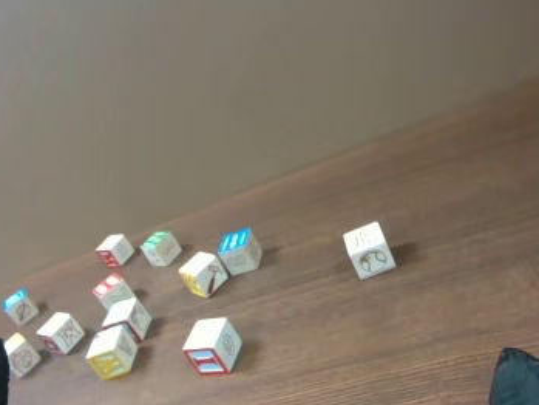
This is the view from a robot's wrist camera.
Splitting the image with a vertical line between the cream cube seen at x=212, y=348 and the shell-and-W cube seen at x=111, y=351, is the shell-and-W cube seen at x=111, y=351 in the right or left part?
left
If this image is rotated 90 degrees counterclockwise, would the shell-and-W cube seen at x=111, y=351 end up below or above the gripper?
below
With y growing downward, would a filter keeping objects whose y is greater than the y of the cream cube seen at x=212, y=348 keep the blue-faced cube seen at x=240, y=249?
no
